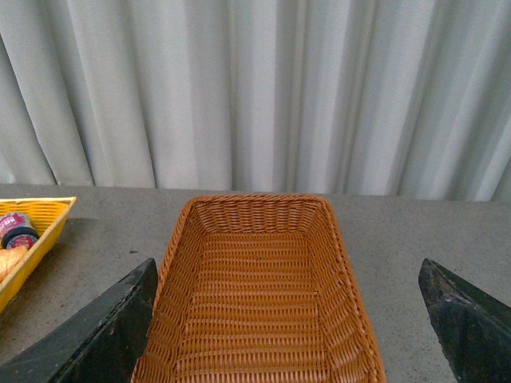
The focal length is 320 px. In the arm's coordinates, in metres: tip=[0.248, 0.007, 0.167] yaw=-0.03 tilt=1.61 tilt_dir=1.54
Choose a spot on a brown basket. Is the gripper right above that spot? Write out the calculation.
Brown basket: pixel (258, 303)
Going straight down, the gripper lands: below the image
Offset right in the image ≈ -0.010 m
Offset up in the image ≈ 0.231 m
Image right, in the arm's axes = (cos(yaw), sin(yaw)) = (cos(-0.03), sin(-0.03)) = (1.000, -0.030)
Image up, in the arm's axes = (-sin(yaw), cos(yaw)) = (0.030, 1.000)
Move = offset right × image right + offset up × image up = -0.010 × (1.000, -0.030) + 0.231 × (0.030, 1.000) = (-0.003, 0.231) m
New position = tip + move = (0.248, 0.007) + (-0.003, 0.231) = (0.245, 0.238) m
Length of the move = √((-0.003)² + 0.231²) = 0.231 m
Lined up (within 0.02 m)? 0.231 ≥ 0.02, so no
